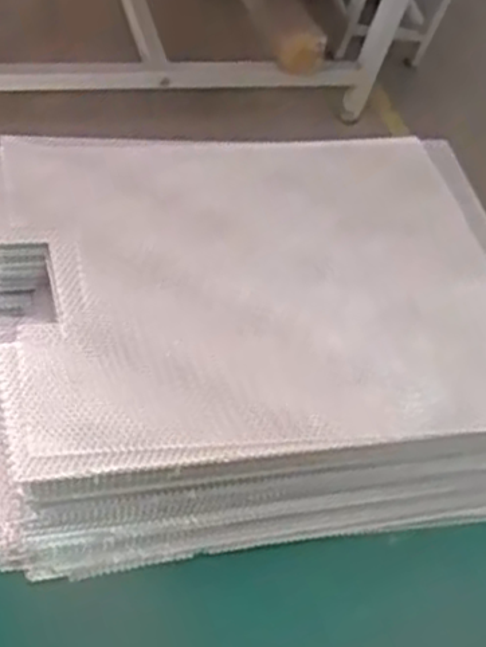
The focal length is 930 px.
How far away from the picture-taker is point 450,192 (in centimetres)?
66.1

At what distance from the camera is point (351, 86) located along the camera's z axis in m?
1.900

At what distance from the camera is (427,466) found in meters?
0.561

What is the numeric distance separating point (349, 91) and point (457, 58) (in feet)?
1.108

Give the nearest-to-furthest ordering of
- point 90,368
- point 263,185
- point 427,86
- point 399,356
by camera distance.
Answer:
1. point 90,368
2. point 399,356
3. point 263,185
4. point 427,86

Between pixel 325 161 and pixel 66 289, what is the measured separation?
22.5cm

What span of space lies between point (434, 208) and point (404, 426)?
0.185 meters

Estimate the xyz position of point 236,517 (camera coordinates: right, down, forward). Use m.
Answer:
(-0.005, 0.111, 0.543)

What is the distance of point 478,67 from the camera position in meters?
2.082

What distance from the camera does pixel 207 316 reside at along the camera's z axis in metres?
0.557

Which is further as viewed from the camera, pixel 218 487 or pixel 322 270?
pixel 322 270

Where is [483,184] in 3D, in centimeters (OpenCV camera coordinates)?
(54.5, -32.3, 220.3)

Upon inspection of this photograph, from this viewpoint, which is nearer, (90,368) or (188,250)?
(90,368)

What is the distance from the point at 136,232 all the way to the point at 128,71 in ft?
4.028

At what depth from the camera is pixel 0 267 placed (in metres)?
0.564

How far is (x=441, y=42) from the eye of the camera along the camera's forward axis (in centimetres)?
207.4

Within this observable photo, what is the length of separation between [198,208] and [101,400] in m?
0.175

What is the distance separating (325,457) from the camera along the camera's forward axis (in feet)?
1.709

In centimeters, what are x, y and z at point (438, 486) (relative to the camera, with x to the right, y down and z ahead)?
(11.4, 9.6, 58.1)

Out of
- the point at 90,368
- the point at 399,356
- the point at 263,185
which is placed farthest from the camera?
the point at 263,185

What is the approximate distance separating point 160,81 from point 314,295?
1240 millimetres

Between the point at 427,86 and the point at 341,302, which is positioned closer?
the point at 341,302

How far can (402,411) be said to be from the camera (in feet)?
1.772
